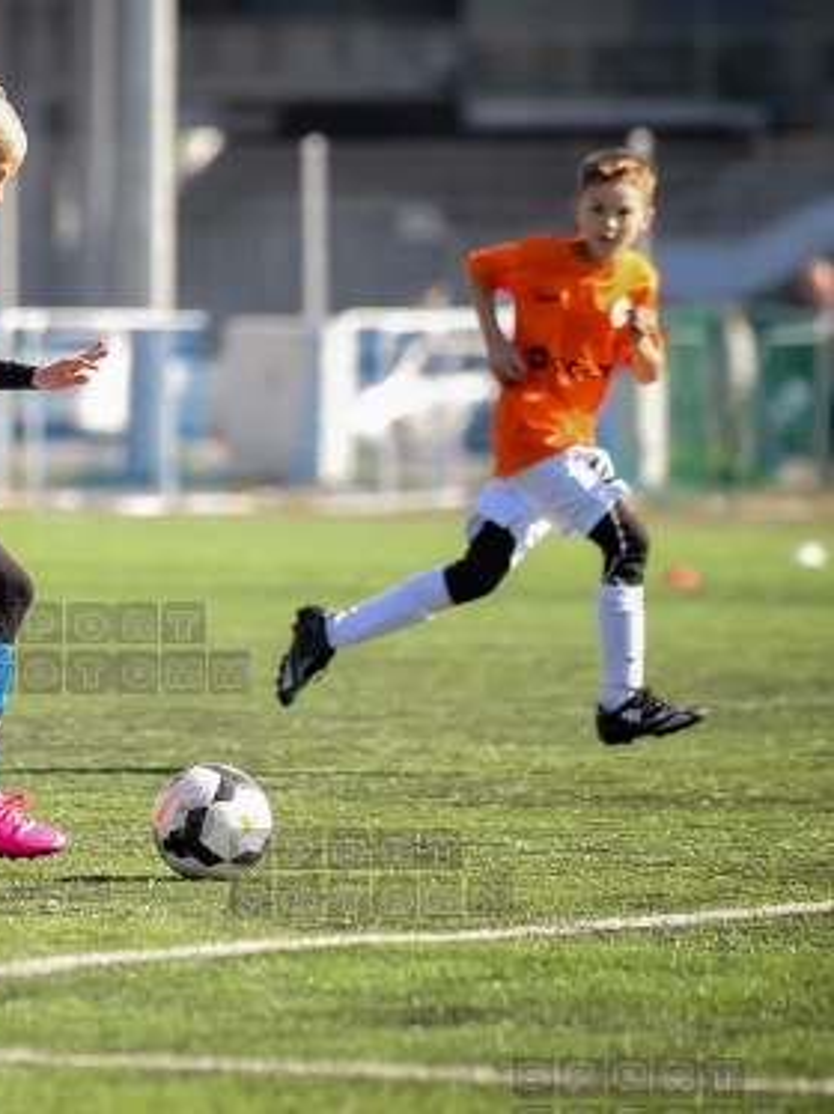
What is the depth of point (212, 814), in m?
14.937
